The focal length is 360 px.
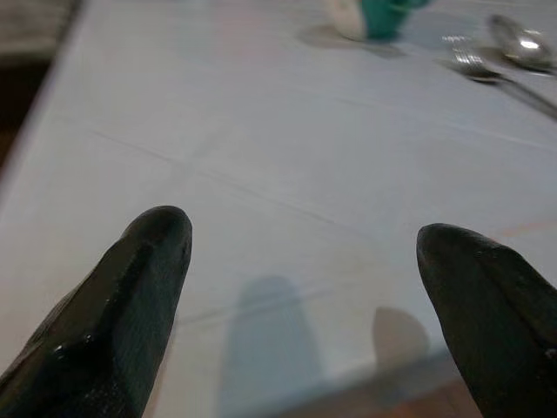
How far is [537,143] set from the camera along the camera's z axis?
196mm

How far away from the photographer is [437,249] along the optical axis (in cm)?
9.1

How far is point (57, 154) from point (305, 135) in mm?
148

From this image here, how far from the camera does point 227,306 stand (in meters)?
0.128

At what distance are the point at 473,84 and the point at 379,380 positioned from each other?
22.7cm

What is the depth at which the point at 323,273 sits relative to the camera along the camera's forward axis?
13.7 cm

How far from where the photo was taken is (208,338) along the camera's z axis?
11.9cm

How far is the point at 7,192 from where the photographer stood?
18.2 centimetres

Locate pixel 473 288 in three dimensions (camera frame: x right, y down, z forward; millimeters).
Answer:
(40, 17, 74)

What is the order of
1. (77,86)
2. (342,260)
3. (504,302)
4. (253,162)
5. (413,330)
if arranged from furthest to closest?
(77,86) → (253,162) → (342,260) → (413,330) → (504,302)

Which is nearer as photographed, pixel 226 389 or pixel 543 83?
pixel 226 389

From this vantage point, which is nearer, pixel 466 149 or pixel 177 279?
pixel 177 279

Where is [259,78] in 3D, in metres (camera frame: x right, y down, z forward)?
(-0.019, -0.101, 0.277)

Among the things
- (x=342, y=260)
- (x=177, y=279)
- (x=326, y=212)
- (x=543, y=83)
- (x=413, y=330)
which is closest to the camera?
(x=177, y=279)

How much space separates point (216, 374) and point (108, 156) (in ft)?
0.491

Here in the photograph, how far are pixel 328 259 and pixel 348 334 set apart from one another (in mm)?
32

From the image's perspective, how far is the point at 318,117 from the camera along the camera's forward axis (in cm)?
22.7

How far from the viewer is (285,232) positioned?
6.05 inches

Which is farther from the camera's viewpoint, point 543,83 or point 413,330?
point 543,83

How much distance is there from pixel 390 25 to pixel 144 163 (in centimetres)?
23.9

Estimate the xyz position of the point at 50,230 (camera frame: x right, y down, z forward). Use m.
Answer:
(-0.107, 0.010, 0.160)

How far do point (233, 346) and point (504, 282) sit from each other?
0.272ft

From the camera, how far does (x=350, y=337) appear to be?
0.387 feet
